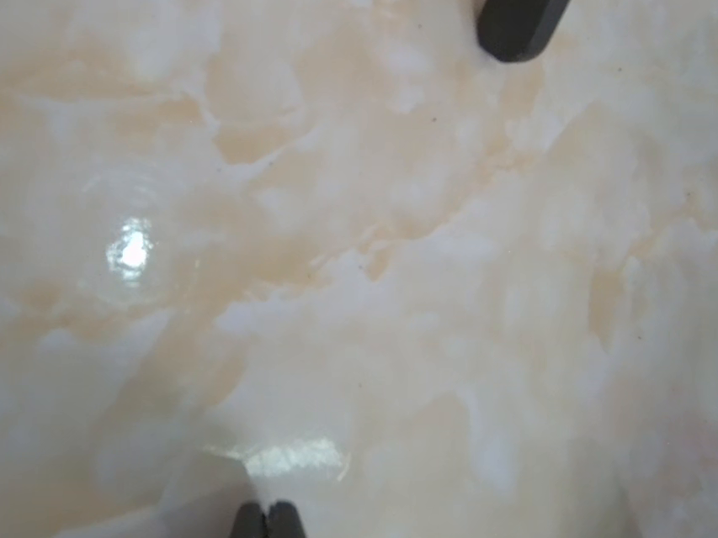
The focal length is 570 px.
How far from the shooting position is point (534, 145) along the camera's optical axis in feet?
0.474

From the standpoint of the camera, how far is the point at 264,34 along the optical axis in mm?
98

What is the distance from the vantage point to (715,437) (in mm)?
200

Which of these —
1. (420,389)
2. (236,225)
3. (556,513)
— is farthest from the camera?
(556,513)

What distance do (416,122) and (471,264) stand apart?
1.28 inches

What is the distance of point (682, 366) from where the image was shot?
188mm

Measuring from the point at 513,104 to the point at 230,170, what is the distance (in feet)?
0.250

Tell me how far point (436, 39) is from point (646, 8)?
87 mm

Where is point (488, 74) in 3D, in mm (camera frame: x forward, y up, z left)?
(134, 43, -29)

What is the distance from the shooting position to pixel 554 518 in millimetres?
151

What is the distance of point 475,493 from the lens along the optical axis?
0.134 metres

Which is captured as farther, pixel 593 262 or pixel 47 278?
pixel 593 262

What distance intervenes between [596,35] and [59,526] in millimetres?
163

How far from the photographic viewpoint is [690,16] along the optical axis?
18.9 centimetres

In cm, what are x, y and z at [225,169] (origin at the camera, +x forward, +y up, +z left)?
(9.4, 1.6, 2.4)

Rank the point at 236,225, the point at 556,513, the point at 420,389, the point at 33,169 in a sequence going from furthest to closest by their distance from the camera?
1. the point at 556,513
2. the point at 420,389
3. the point at 236,225
4. the point at 33,169

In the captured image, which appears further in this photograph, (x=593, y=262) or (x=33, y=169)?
(x=593, y=262)

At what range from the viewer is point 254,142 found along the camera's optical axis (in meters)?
0.098

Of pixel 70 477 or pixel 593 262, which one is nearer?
pixel 70 477

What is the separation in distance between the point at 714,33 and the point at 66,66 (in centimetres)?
20.3

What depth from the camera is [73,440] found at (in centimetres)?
8.1

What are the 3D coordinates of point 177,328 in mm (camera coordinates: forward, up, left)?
(90, -9, 30)
